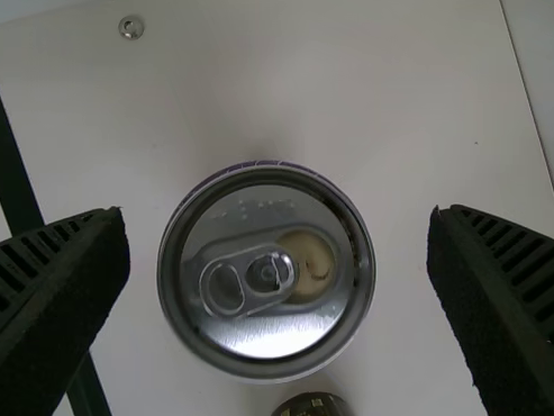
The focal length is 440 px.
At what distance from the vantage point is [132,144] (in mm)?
257

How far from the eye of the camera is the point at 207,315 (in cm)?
11.3

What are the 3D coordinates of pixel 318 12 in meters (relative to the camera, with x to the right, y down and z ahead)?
(0.025, -0.117, 0.258)

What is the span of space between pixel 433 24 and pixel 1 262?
260 millimetres

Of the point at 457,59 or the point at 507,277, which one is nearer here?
the point at 507,277

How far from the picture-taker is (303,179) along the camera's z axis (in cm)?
11.2

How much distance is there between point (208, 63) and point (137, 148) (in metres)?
0.064

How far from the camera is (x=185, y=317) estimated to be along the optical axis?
11.3 centimetres

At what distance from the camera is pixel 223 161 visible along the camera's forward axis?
26.0cm

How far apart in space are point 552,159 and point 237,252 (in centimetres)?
24.6

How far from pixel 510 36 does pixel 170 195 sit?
234 mm

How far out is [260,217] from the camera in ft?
0.362

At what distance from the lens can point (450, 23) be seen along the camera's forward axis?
26.2cm

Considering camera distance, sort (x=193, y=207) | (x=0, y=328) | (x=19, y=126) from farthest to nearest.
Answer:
(x=19, y=126)
(x=193, y=207)
(x=0, y=328)

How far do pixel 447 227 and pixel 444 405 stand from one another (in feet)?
0.719

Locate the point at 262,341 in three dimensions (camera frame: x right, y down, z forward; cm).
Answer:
(-0.4, 3.4, 11.3)

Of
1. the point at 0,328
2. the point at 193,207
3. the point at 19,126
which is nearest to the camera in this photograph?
the point at 0,328

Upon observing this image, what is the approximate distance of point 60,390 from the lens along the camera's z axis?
0.278ft

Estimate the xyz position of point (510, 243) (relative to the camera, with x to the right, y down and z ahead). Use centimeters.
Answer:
(5.0, 0.8, 9.0)

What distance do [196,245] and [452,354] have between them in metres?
0.223

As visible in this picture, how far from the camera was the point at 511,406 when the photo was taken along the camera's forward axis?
0.226 feet

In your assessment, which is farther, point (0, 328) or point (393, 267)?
point (393, 267)
